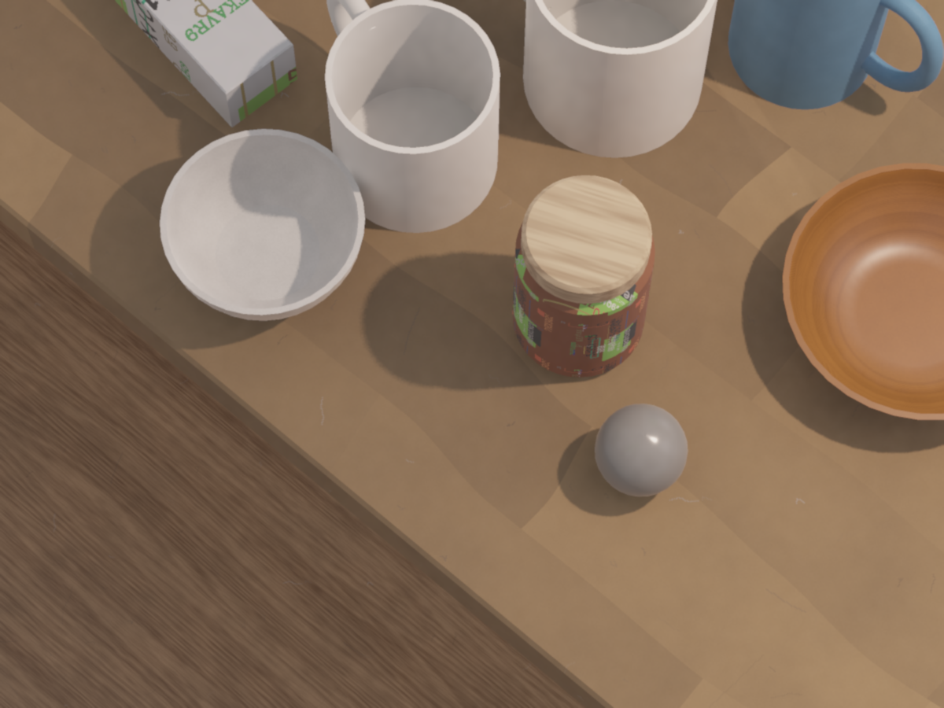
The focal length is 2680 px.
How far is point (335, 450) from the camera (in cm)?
125.6
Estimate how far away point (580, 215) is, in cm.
119.0
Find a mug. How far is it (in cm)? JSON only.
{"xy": [824, 49], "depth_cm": 126.7}
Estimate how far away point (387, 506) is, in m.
1.25
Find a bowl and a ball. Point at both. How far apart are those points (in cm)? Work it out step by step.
Bowl: at (263, 224), depth ≈ 129.5 cm
Ball: at (641, 450), depth ≈ 121.2 cm
Offset across the image ≈ 20.7 cm
Depth offset = 129.5 - 121.2 = 8.3 cm
Total distance = sqrt(offset across the image^2 + depth offset^2) = sqrt(20.7^2 + 8.3^2) = 22.3 cm
